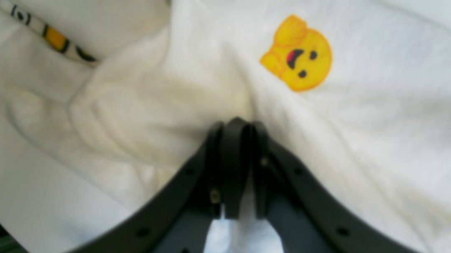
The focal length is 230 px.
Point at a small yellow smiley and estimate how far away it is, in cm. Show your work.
Location: (299, 56)
Endpoints: (274, 37), (326, 76)
Size in the image = √((326 − 274)² + (76 − 37)²) = 65 px
Physical size ≈ 3.4 cm
Depth = focal length × physical size ÷ size in the image = 230 × 3.4 ÷ 65 = 12.0 cm
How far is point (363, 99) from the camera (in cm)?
11.6
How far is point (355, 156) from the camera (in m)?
0.118
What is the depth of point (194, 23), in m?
0.120
